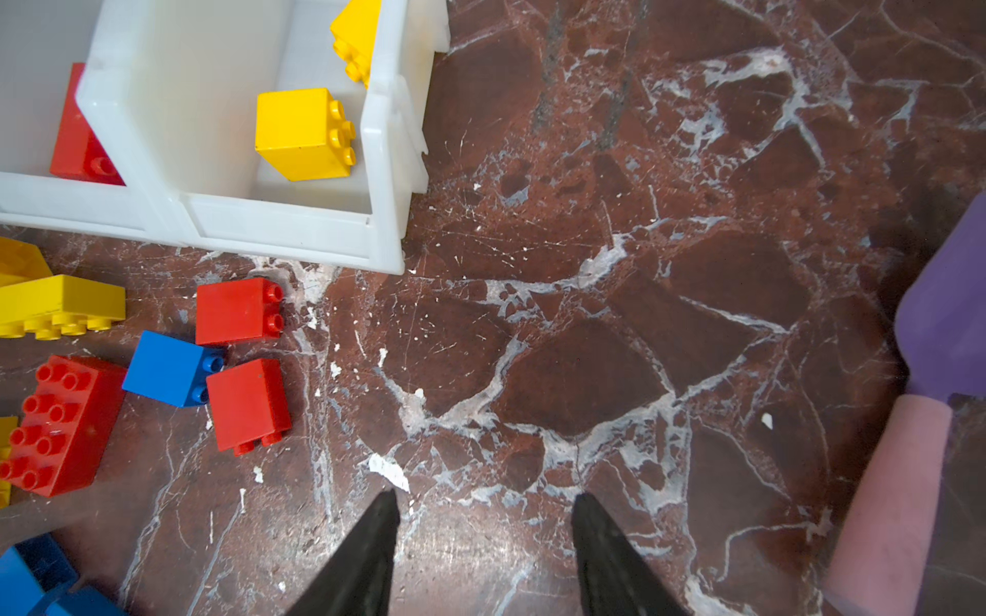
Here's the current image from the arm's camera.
For grasp planning: is the width of the blue brick seen at 172,364 less than 20 mm? (yes/no)
No.

So if the red lego seen at 248,401 were to go to where the blue brick seen at 172,364 is, what's that move in the camera's left/right, up/down and forward/back? [mm] Count right and up and forward as positive.
-45, 17, 6

